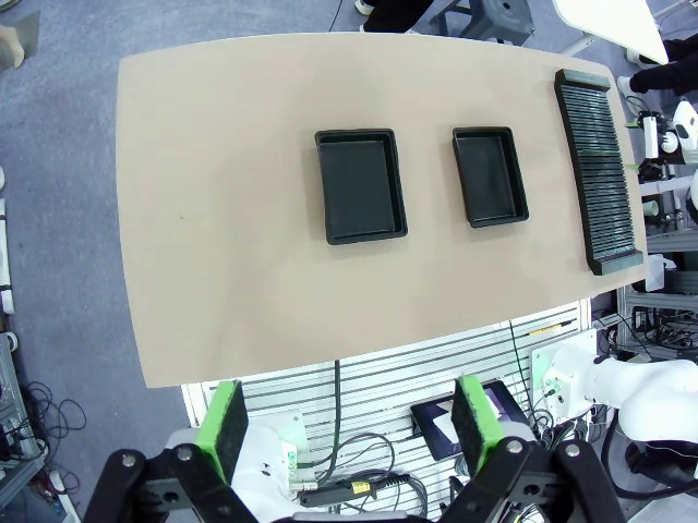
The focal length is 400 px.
Input: Is the rack at 597,170 at less than 40 centimetres from the camera?
Output: No.
Input: How far is point 227,301 from where the picture was taken?
Output: 62.1 centimetres.
Input: Does point 47,371 appear closer to the camera than point 549,86 in this picture?
Output: No.
Input: Guess how far point 225,235 is from the lens.
Output: 61.8 centimetres.
